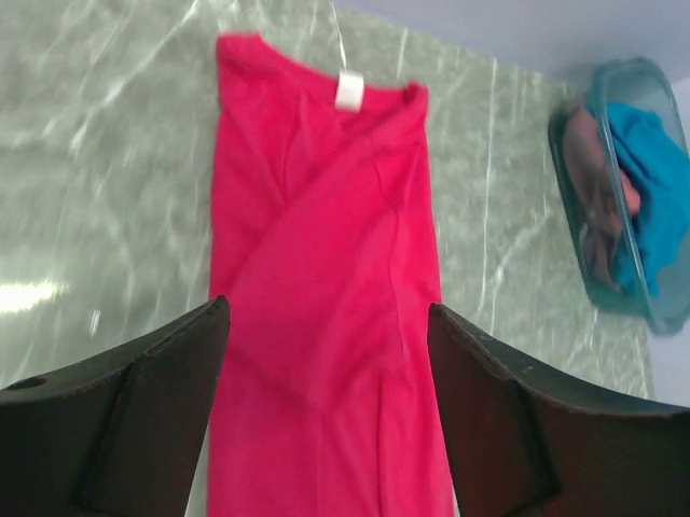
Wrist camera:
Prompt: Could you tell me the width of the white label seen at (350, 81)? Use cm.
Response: approximately 2.4 centimeters

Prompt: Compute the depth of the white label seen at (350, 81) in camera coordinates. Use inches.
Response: approximately 14.6 inches

